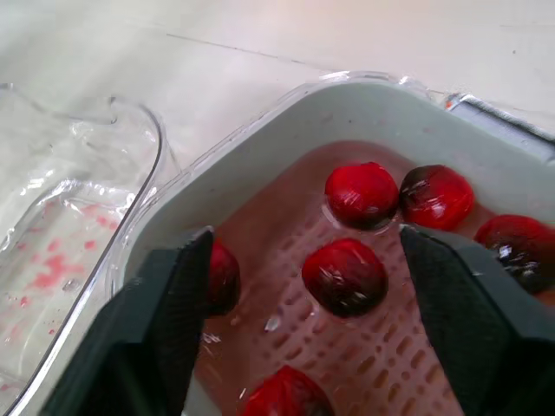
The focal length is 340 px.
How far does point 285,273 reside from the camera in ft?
0.52

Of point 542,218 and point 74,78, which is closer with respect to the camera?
point 542,218

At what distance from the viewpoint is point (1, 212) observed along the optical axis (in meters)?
0.23

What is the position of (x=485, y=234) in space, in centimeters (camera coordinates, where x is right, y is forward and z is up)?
(7.7, 12.7, -1.0)

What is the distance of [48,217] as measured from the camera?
0.22 metres

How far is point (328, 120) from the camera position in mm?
151

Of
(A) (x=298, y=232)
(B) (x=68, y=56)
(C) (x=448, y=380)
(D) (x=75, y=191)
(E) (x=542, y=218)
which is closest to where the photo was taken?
(C) (x=448, y=380)

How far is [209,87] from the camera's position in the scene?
0.876 ft

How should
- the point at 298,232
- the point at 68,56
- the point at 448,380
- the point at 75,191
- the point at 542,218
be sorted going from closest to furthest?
the point at 448,380, the point at 542,218, the point at 298,232, the point at 75,191, the point at 68,56

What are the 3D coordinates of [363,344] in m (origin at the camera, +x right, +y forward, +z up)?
(0.035, 0.140, -0.056)

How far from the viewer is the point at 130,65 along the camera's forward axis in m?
0.29

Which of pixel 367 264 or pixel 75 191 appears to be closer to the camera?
pixel 367 264

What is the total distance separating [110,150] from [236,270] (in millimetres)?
155

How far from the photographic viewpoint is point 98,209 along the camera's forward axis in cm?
21.8

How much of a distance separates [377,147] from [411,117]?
22mm

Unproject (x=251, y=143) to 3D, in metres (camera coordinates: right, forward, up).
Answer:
(-0.012, 0.139, 0.027)

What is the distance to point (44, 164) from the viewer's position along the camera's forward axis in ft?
0.80

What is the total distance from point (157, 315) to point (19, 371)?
0.17 m

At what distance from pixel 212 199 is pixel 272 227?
36mm

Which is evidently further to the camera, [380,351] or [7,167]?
[7,167]

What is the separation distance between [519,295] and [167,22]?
359mm

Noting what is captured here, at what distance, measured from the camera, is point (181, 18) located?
325 millimetres

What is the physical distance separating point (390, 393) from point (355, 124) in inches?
4.36
